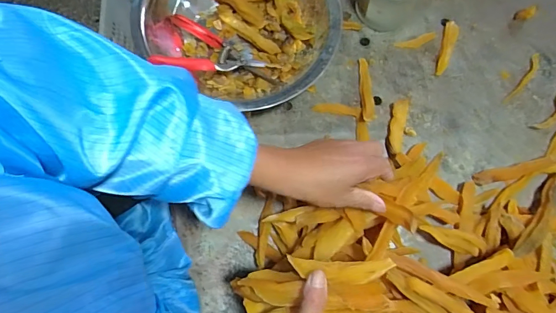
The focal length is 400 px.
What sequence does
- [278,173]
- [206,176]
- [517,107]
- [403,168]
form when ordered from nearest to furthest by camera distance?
[206,176], [278,173], [403,168], [517,107]

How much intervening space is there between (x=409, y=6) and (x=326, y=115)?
8.97 inches

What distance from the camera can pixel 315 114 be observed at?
0.573 meters

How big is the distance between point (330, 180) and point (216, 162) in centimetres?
12.0

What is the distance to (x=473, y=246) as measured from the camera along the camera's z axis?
19.45 inches

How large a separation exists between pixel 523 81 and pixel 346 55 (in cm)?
26.0

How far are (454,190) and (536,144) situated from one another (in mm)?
140

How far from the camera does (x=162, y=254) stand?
1.308ft

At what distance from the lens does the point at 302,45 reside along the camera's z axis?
58.6cm

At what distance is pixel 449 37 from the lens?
589mm

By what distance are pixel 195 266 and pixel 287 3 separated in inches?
15.87

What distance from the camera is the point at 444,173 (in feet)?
1.795

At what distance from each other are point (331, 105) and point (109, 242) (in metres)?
0.391

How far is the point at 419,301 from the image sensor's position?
1.427ft

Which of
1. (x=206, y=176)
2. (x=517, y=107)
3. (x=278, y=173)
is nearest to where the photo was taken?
(x=206, y=176)

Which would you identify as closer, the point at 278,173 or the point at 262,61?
the point at 278,173

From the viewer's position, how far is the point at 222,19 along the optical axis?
605 mm

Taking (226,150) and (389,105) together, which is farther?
(389,105)

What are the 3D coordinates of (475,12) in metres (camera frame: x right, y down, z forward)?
(0.306, -0.223, 0.616)

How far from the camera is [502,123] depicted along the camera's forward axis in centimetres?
56.6

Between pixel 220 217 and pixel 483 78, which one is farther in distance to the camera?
pixel 483 78

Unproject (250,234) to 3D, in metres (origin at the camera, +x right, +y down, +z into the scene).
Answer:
(-0.037, 0.103, 0.525)

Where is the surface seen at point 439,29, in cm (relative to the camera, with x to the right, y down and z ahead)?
(24.7, -19.6, 61.0)
